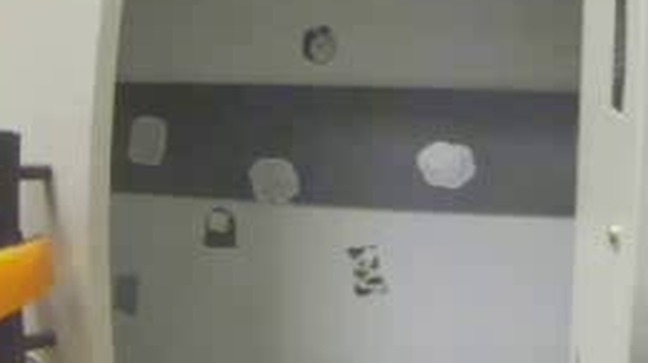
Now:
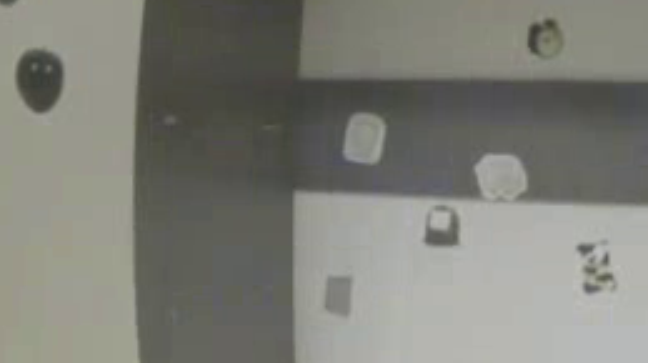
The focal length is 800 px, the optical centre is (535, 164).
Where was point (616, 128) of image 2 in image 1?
[385, 134]
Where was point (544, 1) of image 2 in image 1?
[317, 7]
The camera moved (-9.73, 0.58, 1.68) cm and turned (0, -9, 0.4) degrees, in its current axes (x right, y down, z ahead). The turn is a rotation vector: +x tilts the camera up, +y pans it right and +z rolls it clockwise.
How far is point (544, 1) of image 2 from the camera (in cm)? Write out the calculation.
In image 1: (317, 7)
Lens distortion: too large to triangulate
Depth: about 73.3 cm
